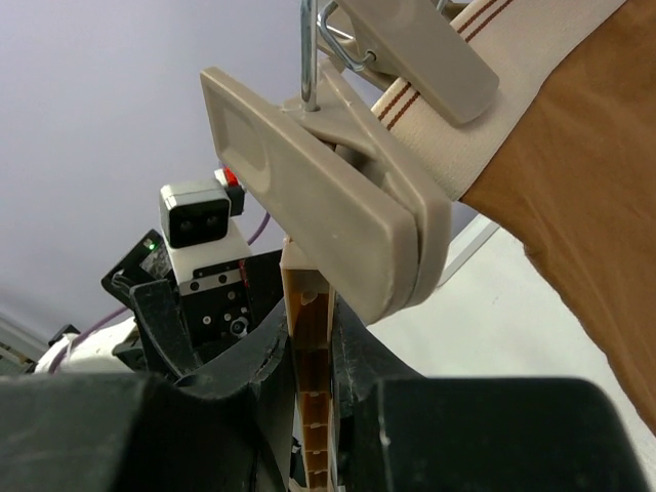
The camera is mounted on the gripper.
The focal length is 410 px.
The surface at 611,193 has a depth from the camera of five inches.
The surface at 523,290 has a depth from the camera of twenty-one inches.
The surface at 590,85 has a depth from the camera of five inches.
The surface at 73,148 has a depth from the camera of twenty-six inches.
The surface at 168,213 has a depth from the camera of ten inches.
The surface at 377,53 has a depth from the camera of four inches.
